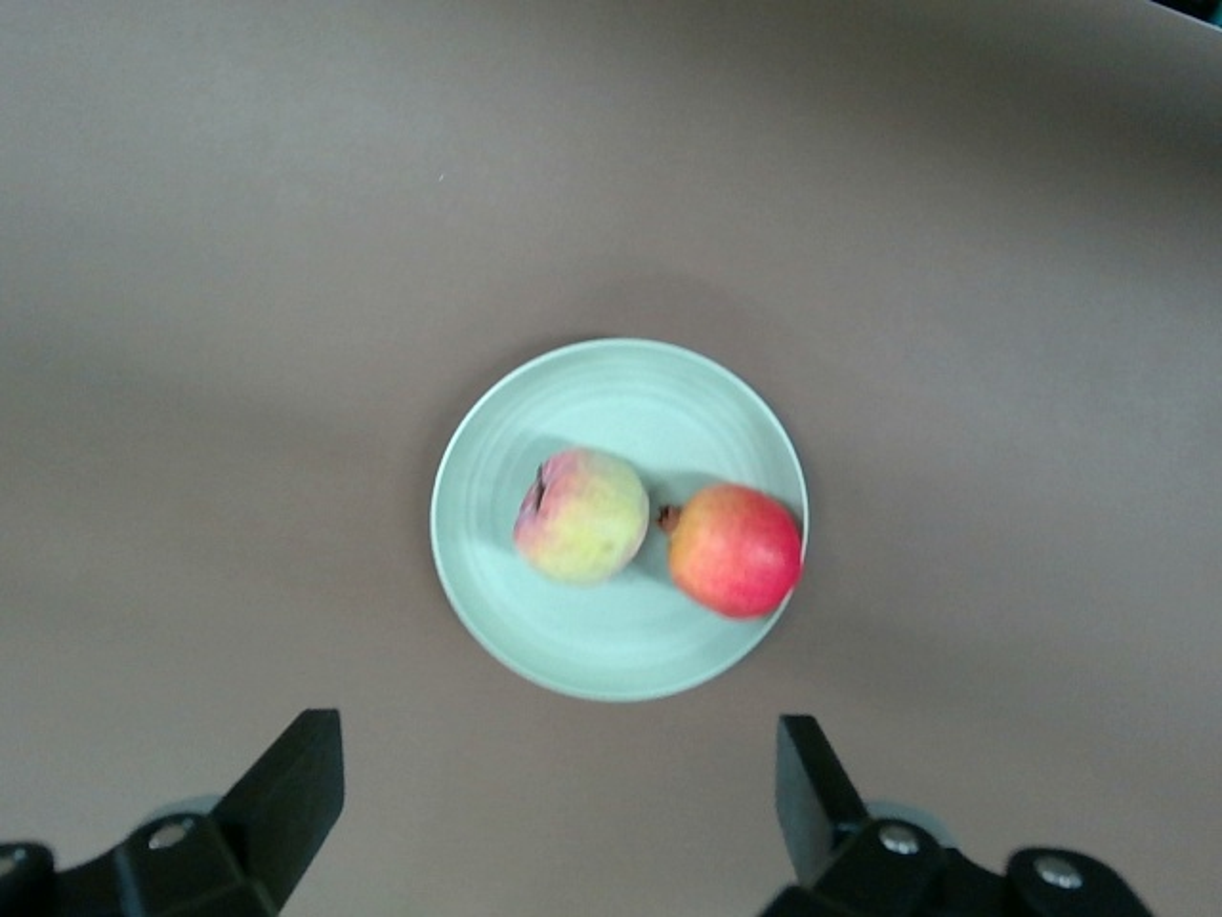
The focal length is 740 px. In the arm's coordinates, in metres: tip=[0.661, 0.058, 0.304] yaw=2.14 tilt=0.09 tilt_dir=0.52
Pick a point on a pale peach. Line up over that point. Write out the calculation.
Pale peach: pixel (583, 516)
Where the gripper would land: (593, 484)
Offset right in the picture ~ -0.006 m
Offset up in the picture ~ -0.016 m
Picture right, in the arm's axes = (cos(yaw), sin(yaw)) = (cos(2.14), sin(2.14)) = (-0.539, 0.842)
Picture up, in the arm's axes = (-sin(yaw), cos(yaw)) = (-0.842, -0.539)
Move = offset right * picture right + offset up * picture up = -0.006 * (-0.539, 0.842) + (-0.016) * (-0.842, -0.539) = (0.017, 0.004) m
Goal = tip + move = (0.661, 0.058) + (0.017, 0.004) = (0.678, 0.062) m
Length of the move = sqrt(0.017**2 + 0.004**2) = 0.017 m
Lined up before moving (within 0.02 m)? 0.017 < 0.02, so yes
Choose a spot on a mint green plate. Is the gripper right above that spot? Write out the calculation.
Mint green plate: pixel (611, 650)
Where the gripper would land: (593, 484)
Offset right in the picture ~ 0.009 m
Offset up in the picture ~ -0.123 m
Picture right, in the arm's axes = (cos(yaw), sin(yaw)) = (cos(2.14), sin(2.14)) = (-0.539, 0.842)
Picture up, in the arm's axes = (-sin(yaw), cos(yaw)) = (-0.842, -0.539)
Move = offset right * picture right + offset up * picture up = 0.009 * (-0.539, 0.842) + (-0.123) * (-0.842, -0.539) = (0.099, 0.074) m
Goal = tip + move = (0.661, 0.058) + (0.099, 0.074) = (0.760, 0.132) m
Length of the move = sqrt(0.099**2 + 0.074**2) = 0.124 m
Lined up (within 0.02 m)? 0.124 >= 0.02, so no
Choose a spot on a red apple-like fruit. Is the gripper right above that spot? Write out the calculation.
Red apple-like fruit: pixel (736, 547)
Where the gripper would land: (593, 484)
Offset right in the picture ~ 0.079 m
Offset up in the picture ~ -0.038 m
Picture right, in the arm's axes = (cos(yaw), sin(yaw)) = (cos(2.14), sin(2.14)) = (-0.539, 0.842)
Picture up, in the arm's axes = (-sin(yaw), cos(yaw)) = (-0.842, -0.539)
Move = offset right * picture right + offset up * picture up = 0.079 * (-0.539, 0.842) + (-0.038) * (-0.842, -0.539) = (-0.011, 0.087) m
Goal = tip + move = (0.661, 0.058) + (-0.011, 0.087) = (0.650, 0.145) m
Length of the move = sqrt((-0.011)**2 + 0.087**2) = 0.088 m
Lined up (within 0.02 m)? 0.088 >= 0.02, so no
